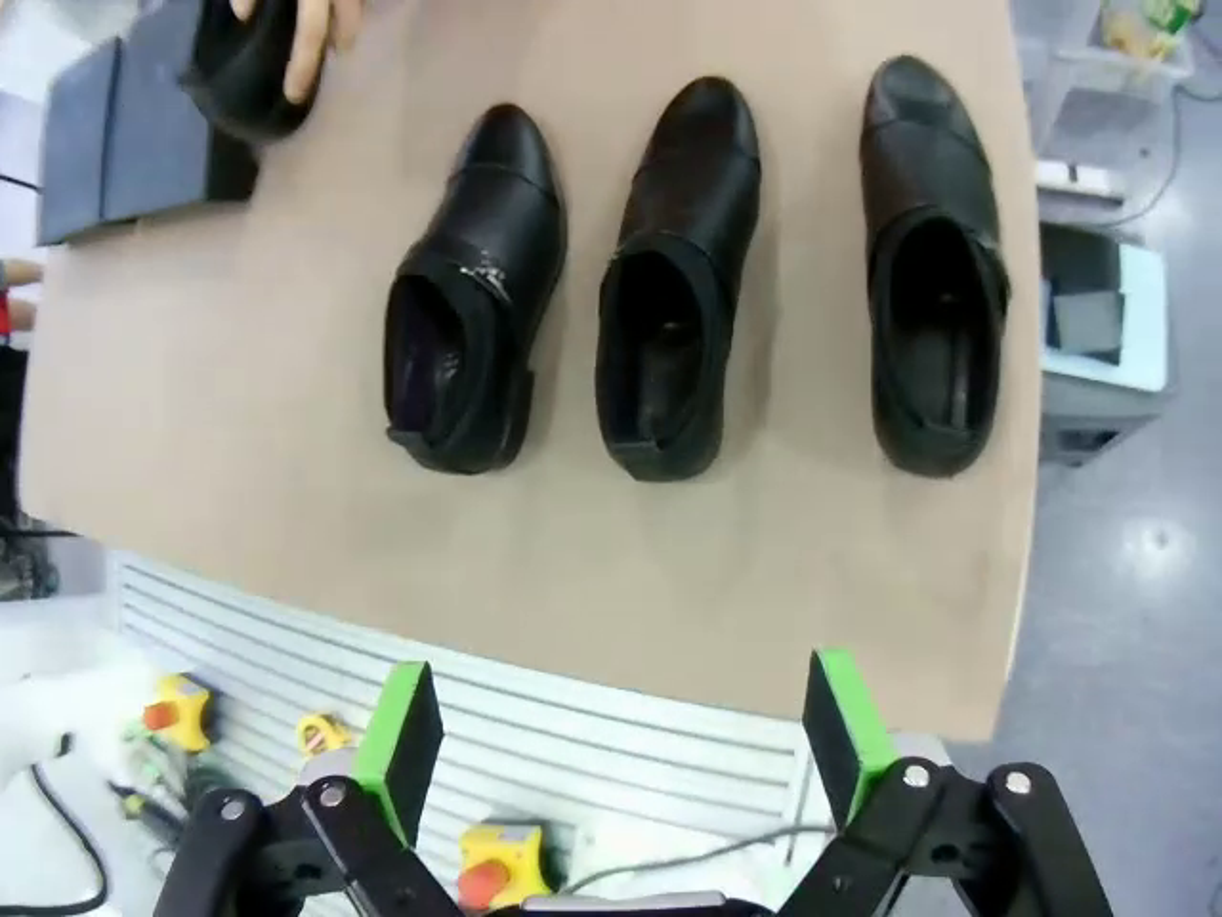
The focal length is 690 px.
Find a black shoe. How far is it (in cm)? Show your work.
Location: (652, 333)
Edges: (610, 267), (737, 288)
Size in pixels = sqrt((737 - 610)**2 + (288 - 267)**2) = 129 px
True size ~ 7.1 cm
Depth = focal length * true size / size in pixels = 690 * 7.1 / 129 = 38.0 cm
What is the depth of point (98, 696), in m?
0.714
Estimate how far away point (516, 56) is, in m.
0.496
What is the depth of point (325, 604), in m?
0.539
